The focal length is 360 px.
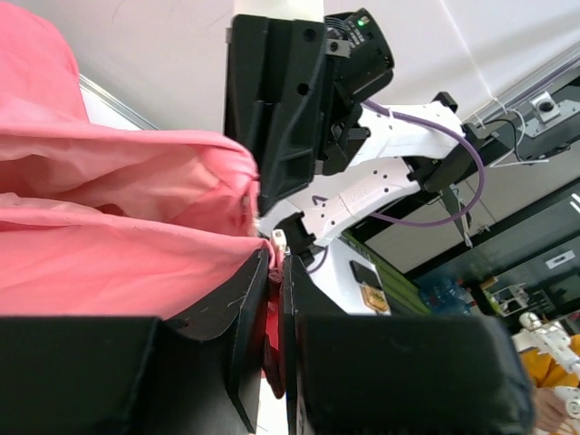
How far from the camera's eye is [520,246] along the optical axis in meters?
3.690

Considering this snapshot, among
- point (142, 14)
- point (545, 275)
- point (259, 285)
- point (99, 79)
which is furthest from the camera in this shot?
point (545, 275)

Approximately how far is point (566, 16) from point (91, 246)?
91.4cm

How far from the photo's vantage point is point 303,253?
614mm

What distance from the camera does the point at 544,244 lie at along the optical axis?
144.37 inches

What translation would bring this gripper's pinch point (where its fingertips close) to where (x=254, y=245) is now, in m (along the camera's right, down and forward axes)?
(-0.009, -0.006, 0.004)

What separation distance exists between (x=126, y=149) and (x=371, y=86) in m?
0.234

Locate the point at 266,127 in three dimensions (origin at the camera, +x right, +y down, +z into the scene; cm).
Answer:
(-1.3, -5.4, 20.6)

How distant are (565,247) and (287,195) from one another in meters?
4.460

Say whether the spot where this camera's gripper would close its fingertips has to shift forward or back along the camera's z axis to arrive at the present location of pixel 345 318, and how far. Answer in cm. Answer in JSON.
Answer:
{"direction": "back", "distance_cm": 11.5}

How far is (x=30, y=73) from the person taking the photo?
1.604ft

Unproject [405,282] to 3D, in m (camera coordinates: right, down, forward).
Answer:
(1.275, 0.680, 3.927)

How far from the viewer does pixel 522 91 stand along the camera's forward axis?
768 millimetres

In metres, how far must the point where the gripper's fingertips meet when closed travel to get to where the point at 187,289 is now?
0.042

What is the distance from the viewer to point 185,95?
2.397 feet

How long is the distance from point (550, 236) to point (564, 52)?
3.596m

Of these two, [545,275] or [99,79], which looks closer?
[99,79]

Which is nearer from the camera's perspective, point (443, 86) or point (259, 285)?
point (259, 285)

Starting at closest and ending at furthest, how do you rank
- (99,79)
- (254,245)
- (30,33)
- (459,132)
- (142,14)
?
1. (254,245)
2. (459,132)
3. (30,33)
4. (142,14)
5. (99,79)

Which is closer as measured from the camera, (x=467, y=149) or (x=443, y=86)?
(x=467, y=149)

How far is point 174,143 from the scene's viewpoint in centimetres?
17.1

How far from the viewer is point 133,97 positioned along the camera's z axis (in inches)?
28.42

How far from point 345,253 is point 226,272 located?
95.3 cm

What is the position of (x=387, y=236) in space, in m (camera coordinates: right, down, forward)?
(0.980, 0.164, 3.589)

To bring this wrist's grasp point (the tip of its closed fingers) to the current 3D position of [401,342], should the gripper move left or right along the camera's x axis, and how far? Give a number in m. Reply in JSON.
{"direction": "right", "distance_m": 0.016}

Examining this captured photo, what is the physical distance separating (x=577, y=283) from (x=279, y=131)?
5128mm

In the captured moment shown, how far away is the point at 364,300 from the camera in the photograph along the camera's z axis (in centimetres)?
97.0
